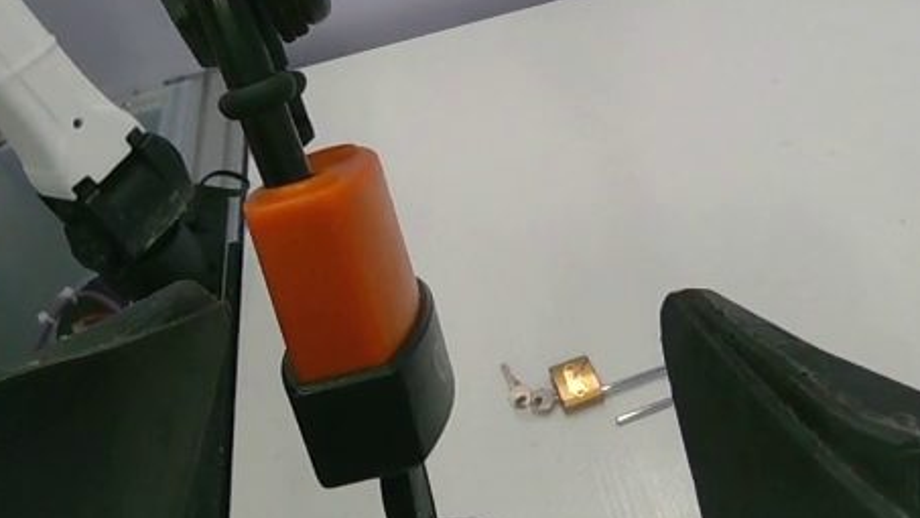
Centering the tool tip on the orange lock at (336, 254) calls for a sideways translation of 13 mm to the left.
